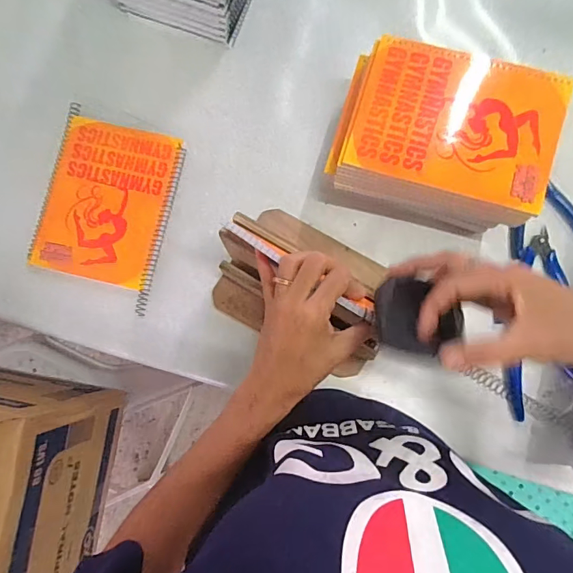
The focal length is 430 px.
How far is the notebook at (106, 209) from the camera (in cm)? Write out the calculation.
Endpoints: (132, 128), (89, 281)
Physical size ~ 20.0 cm
Size in the image = sqrt((132 - 89)**2 + (281 - 128)**2) = 159 px
Distance from the camera = focal length * physical size / size in the image = 430 * 20.0 / 159 = 54.1 cm
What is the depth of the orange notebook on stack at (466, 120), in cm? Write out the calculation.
Endpoints: (344, 108), (555, 156)
Physical size ~ 22.1 cm
Size in the image = sqrt((555 - 344)**2 + (156 - 108)**2) = 216 px
Distance from the camera = focal length * physical size / size in the image = 430 * 22.1 / 216 = 44.0 cm
